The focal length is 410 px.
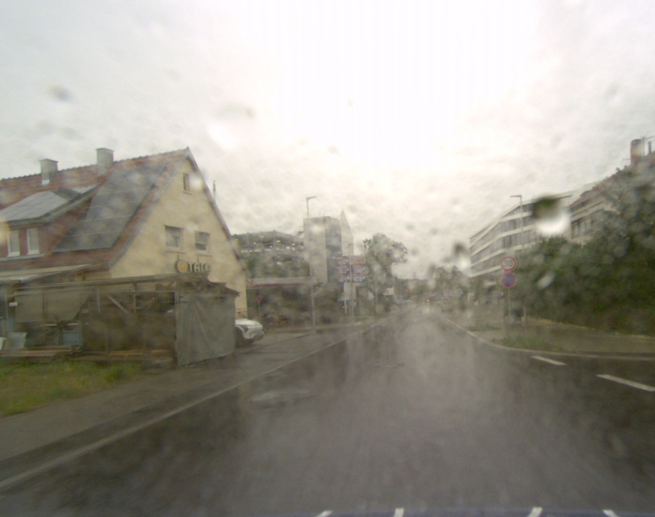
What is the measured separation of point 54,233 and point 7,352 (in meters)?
7.56

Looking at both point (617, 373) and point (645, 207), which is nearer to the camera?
point (645, 207)

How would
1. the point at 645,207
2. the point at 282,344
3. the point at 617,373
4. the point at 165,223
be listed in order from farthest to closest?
1. the point at 165,223
2. the point at 282,344
3. the point at 617,373
4. the point at 645,207

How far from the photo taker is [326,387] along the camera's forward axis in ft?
27.9

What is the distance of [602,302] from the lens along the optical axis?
42.8 feet

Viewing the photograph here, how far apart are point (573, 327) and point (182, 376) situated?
15190 millimetres

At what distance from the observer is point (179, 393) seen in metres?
8.97

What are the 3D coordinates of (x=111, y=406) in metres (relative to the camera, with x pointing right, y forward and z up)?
(-3.80, 7.94, -2.73)

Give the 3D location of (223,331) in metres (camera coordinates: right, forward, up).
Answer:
(-3.13, 13.55, -2.35)

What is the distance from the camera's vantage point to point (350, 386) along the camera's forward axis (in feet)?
27.4

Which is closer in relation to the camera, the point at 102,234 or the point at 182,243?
the point at 102,234

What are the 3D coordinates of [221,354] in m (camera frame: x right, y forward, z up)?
(-3.14, 13.22, -3.03)

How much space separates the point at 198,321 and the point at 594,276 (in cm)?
1279

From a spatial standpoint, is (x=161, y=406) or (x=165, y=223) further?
(x=165, y=223)

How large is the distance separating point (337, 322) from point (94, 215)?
25.0 meters

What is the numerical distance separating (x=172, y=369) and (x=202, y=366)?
0.78 meters

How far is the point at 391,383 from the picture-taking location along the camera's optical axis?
26.5ft

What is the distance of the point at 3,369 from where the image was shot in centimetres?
1219

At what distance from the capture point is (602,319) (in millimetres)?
13137

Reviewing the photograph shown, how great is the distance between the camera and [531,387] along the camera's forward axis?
22.9 feet

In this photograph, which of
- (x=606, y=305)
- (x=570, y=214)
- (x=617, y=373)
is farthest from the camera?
(x=570, y=214)

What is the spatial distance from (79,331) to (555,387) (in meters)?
13.0

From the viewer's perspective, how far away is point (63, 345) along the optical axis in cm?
1343
